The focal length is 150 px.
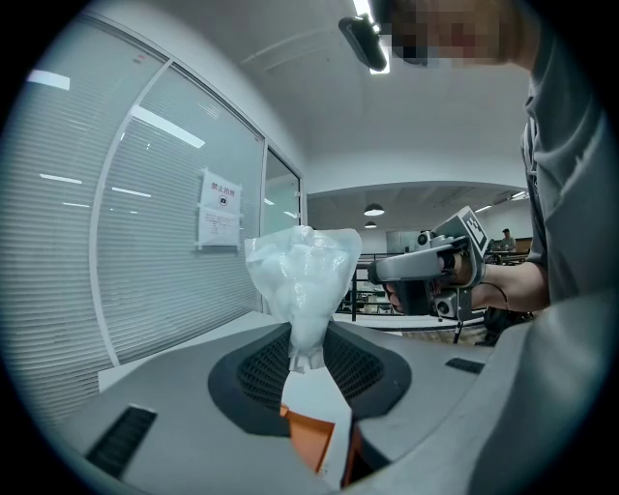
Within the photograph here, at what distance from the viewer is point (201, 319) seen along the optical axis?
686 mm

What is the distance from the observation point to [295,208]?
2.08 metres

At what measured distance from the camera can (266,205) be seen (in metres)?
1.41

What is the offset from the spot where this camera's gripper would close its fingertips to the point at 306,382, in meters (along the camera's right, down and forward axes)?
(-0.022, 0.411, 0.283)

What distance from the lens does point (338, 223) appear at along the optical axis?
5687 mm

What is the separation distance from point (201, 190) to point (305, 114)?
7.950 feet

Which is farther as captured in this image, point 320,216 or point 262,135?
point 320,216

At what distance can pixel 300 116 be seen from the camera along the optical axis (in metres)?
2.06

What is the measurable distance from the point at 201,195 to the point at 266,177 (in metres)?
0.82

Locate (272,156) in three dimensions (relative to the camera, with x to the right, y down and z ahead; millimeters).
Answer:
(-441, -1057, 1507)

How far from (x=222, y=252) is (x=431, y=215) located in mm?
6785

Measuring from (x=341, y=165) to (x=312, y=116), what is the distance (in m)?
1.14

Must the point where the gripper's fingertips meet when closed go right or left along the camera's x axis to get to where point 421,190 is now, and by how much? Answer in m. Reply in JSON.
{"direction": "right", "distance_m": 3.739}

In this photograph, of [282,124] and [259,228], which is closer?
[259,228]

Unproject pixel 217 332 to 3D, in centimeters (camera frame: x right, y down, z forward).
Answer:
(-53.5, 49.0, 68.6)

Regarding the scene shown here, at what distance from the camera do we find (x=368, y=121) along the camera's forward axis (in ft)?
6.28

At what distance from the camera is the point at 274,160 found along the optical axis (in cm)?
154.8

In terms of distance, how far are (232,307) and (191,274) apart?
390mm

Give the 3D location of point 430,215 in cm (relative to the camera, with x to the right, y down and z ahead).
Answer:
(478.8, -127.2, 477.8)

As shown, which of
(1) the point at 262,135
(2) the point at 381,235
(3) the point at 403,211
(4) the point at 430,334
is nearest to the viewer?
(1) the point at 262,135

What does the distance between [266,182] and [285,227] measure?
1.999 ft

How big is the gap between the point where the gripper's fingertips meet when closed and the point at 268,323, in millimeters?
888

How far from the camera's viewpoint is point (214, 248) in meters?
0.82

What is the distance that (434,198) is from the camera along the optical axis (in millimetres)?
4399

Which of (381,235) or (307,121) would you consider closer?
(307,121)

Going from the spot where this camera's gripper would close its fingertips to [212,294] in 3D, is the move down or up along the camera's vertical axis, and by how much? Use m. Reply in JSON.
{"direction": "down", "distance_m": 0.241}

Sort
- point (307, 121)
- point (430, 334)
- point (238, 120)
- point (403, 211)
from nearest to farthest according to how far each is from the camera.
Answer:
1. point (238, 120)
2. point (430, 334)
3. point (307, 121)
4. point (403, 211)
